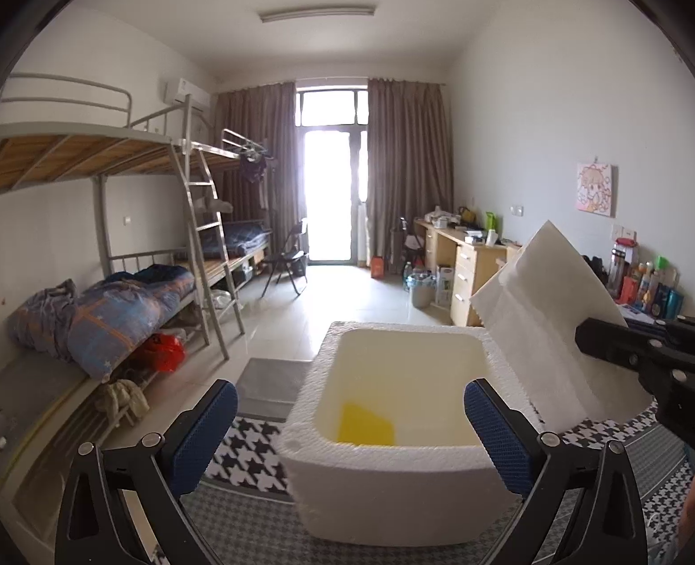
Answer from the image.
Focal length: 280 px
For the spot at pixel (194,118) and the yellow sponge cloth at (366,430), whose distance to the camera is larger? Answer in a sentence.
Answer:
That's the spot at pixel (194,118).
Which lies at a shorter distance from the camera: the white foam box at (393,495) or the spot at pixel (435,71)? Answer in a sentence.
Answer:
The white foam box at (393,495) is closest.
For this image, is the spot at pixel (131,424) less than 2 meters away from the camera?
Answer:
Yep.
Where along the depth axis is the spot at pixel (313,101), counting from the camera? Answer in a sentence.
Answer:
I'd say 3.32 meters.
Which would the camera see as farther away: the spot at pixel (237,328) or the spot at pixel (268,221)? Tell me briefly.
Answer:
the spot at pixel (268,221)
